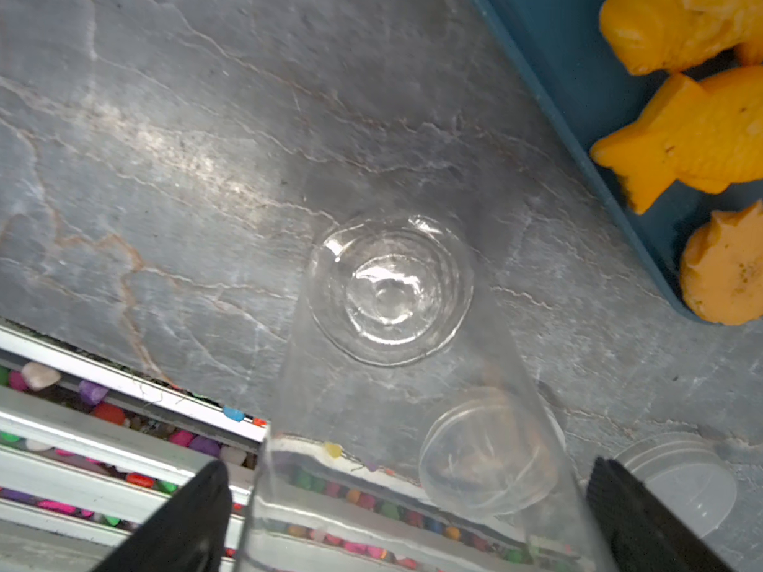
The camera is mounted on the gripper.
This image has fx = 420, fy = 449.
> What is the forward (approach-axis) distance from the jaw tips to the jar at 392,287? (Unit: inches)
2.7 inches from the fingertips.
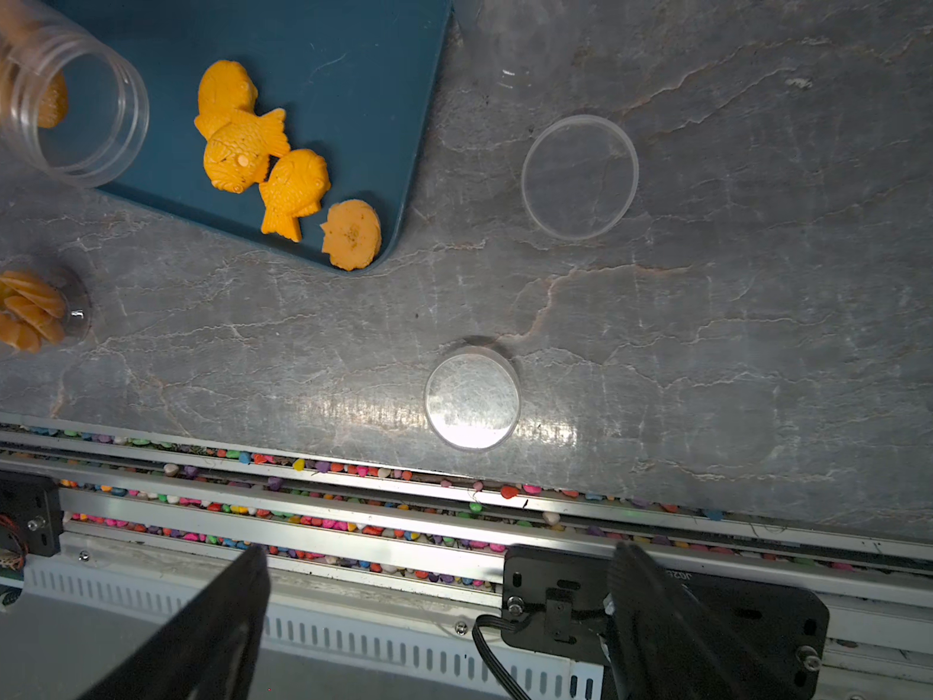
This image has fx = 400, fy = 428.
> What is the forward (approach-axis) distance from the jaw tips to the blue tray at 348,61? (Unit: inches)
9.5 inches from the fingertips.
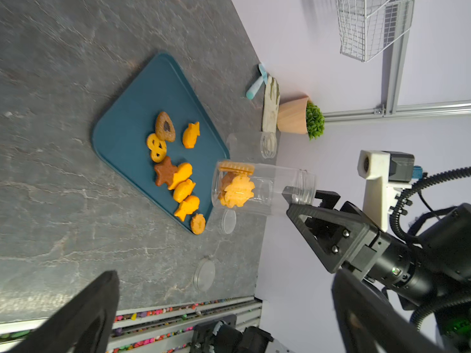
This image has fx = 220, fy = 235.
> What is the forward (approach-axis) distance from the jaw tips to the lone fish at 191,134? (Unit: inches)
13.5 inches from the fingertips.
